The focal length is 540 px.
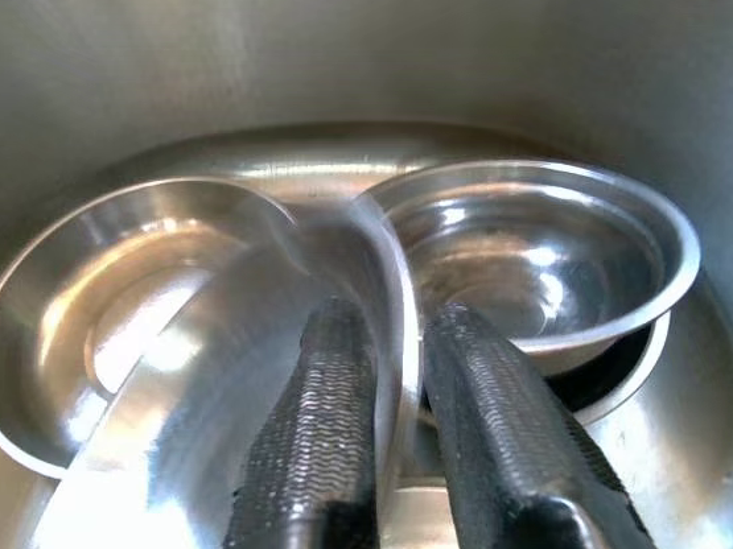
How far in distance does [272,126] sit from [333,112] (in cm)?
4.3

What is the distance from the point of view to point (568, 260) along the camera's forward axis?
0.876 feet

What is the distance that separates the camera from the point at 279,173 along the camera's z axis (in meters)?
0.368

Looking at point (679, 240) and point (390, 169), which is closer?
point (679, 240)

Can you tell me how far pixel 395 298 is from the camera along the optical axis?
118 mm

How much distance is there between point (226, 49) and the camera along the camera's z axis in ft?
1.031

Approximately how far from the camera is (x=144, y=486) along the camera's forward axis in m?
0.194

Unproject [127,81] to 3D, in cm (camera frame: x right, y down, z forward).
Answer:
(-14.4, -11.6, 31.8)

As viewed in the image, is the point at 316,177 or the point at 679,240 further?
the point at 316,177

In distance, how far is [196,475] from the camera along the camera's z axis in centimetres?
19.0

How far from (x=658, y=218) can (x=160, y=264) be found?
27.8 centimetres

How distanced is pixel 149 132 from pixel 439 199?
196mm

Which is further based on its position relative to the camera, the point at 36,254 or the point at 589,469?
the point at 36,254

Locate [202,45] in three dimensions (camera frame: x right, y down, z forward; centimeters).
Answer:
(-9.6, -13.4, 31.2)

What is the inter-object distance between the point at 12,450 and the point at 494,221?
10.19 inches

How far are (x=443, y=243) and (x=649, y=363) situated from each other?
4.40 inches

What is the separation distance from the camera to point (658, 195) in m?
0.244

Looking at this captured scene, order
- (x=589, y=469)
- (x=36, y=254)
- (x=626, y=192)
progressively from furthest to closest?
(x=36, y=254), (x=626, y=192), (x=589, y=469)

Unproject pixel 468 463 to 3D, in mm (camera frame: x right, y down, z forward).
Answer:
(13, 24, 70)

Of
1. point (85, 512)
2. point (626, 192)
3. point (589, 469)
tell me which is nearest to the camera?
point (589, 469)

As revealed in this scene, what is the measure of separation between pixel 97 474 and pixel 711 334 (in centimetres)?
26.6

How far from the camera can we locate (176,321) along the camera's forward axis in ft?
0.728

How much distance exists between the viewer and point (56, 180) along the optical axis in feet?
1.071
